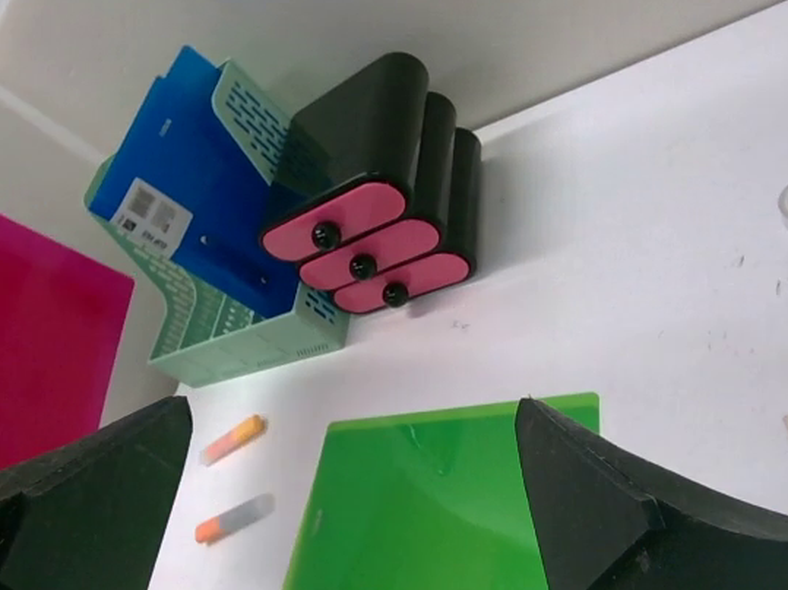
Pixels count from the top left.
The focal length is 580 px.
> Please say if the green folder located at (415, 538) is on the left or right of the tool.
Should be right.
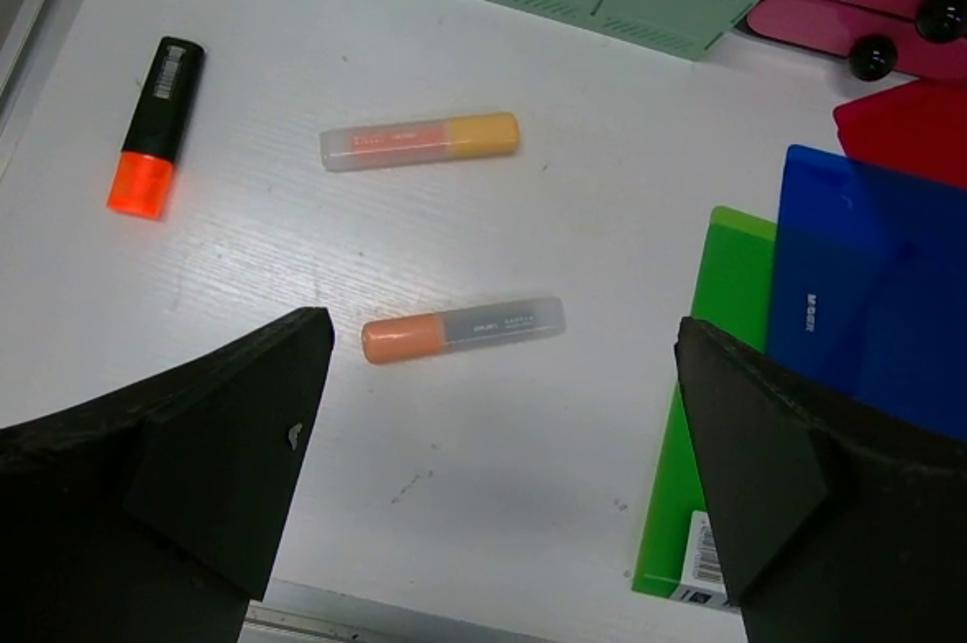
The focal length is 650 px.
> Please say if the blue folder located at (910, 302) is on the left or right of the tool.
Should be right.
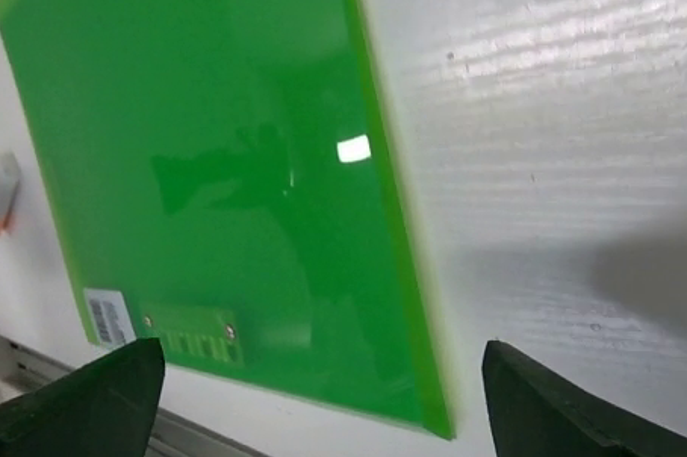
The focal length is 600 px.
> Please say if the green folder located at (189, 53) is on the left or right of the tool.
Should be left.
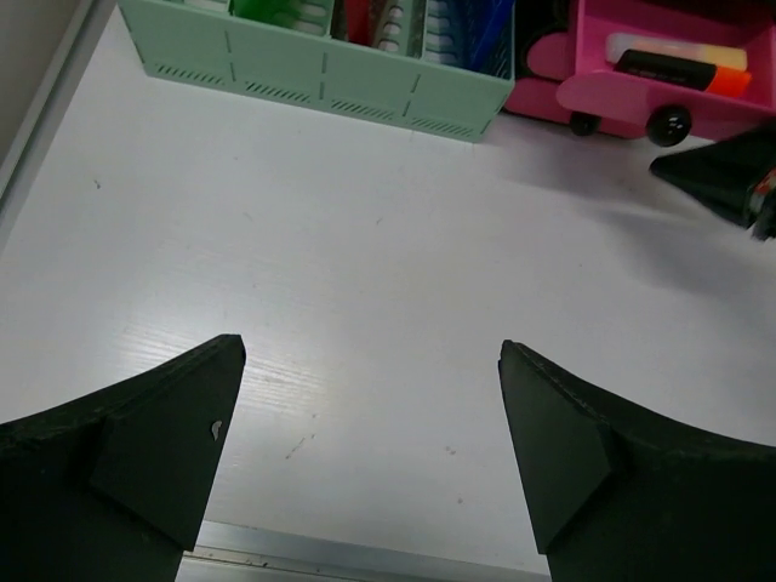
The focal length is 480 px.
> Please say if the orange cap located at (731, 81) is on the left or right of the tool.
Should be right.
